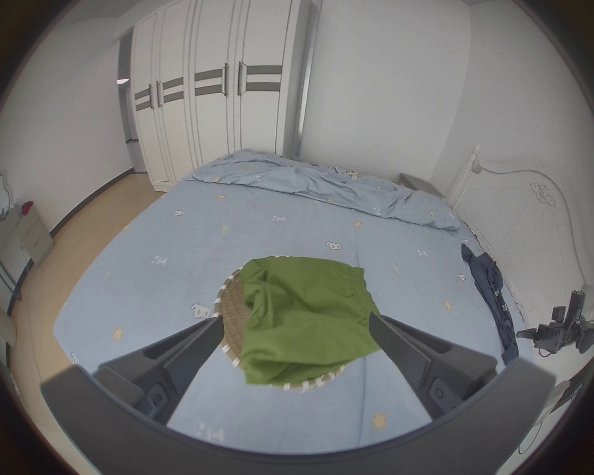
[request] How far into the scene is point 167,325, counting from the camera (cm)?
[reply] 27.2 cm
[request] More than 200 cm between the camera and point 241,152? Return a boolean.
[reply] false
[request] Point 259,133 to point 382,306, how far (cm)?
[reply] 128.4 cm
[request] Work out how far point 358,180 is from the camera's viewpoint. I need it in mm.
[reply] 882 mm
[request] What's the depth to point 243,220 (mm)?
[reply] 574 mm
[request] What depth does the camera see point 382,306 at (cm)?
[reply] 38.1 cm
